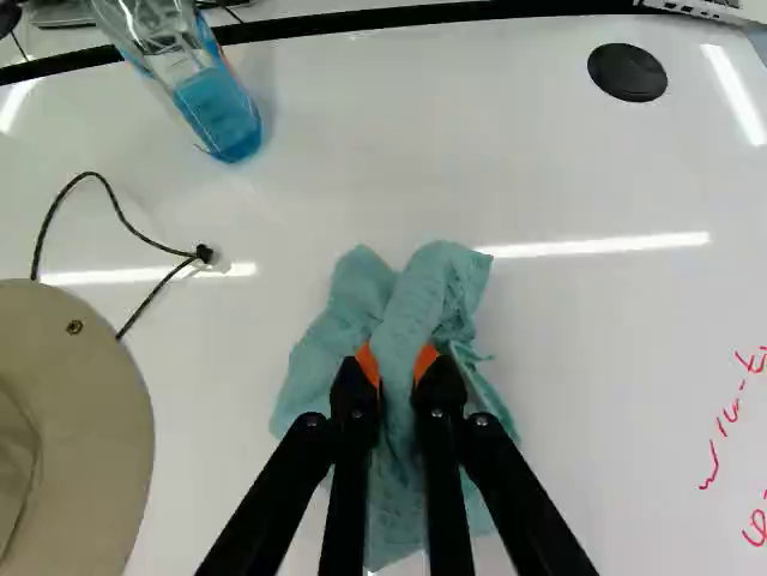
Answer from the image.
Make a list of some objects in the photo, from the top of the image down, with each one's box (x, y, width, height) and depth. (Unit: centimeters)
1. clear bottle: [90, 0, 171, 163]; 18.5 cm
2. black round disc: [587, 43, 81, 59]; 30.8 cm

